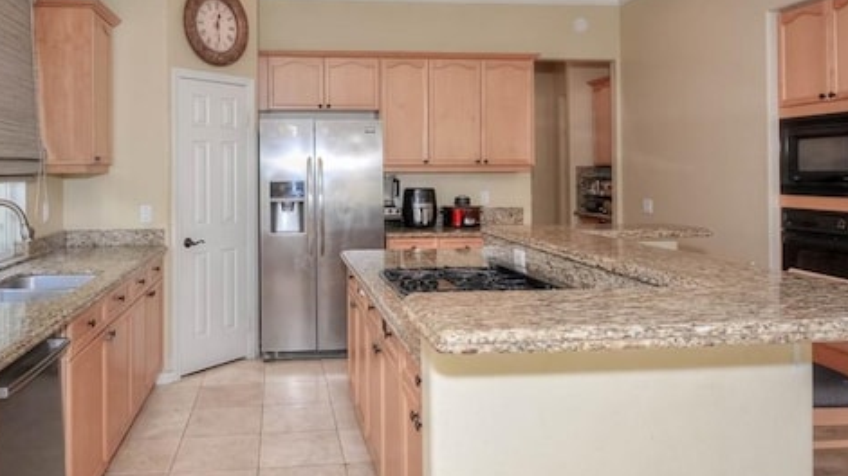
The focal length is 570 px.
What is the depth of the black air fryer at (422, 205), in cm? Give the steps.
Endpoints: (419, 187), (419, 228)
True size ≈ 33.8 cm
Size in the image = 228 − 187 = 41 px
Depth = focal length × true size ÷ size in the image = 570 × 33.8 ÷ 41 = 469.9 cm
